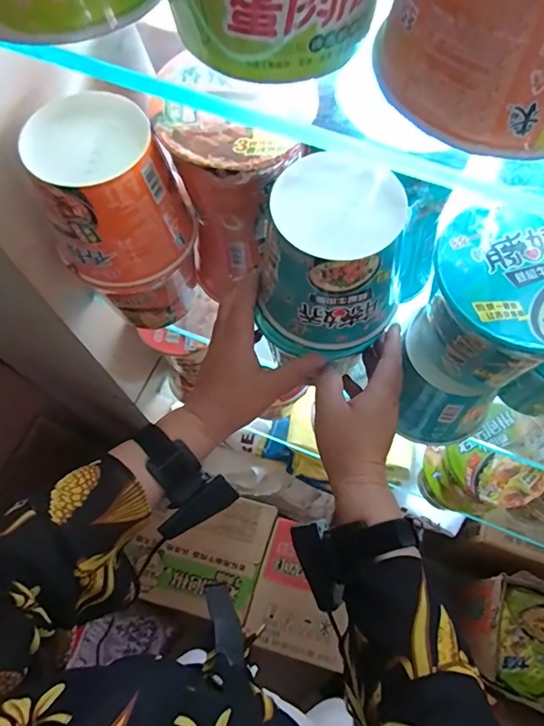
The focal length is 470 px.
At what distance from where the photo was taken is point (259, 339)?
50.6 centimetres

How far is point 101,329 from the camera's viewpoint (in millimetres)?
642

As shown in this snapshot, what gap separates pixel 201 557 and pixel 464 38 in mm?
871

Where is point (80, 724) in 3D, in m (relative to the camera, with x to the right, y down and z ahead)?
(-0.098, 0.186, 0.233)

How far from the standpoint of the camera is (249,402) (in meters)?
0.41

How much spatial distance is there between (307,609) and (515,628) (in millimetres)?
372

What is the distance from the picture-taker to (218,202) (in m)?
0.45

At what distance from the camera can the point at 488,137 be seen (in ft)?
0.78

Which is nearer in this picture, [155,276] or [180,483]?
[180,483]

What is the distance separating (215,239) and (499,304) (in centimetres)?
35.3

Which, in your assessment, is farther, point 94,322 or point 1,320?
point 1,320

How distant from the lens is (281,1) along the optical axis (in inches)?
8.94

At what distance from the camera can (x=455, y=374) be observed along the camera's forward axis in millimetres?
402

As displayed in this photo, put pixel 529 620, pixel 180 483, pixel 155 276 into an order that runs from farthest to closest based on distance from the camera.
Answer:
pixel 529 620, pixel 155 276, pixel 180 483

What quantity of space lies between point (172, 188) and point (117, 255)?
7.9 cm

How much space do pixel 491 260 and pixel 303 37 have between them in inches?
7.50

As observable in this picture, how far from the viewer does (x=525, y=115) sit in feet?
0.74

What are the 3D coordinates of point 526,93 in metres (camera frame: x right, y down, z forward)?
(0.114, -0.120, 0.217)

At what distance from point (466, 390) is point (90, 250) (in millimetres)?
353

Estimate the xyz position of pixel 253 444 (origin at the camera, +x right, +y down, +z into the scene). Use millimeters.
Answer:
(-39, 183, 1035)

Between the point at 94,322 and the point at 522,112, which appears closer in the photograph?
the point at 522,112

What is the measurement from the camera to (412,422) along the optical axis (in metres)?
0.49

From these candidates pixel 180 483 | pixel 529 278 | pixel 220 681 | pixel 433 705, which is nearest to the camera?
pixel 433 705
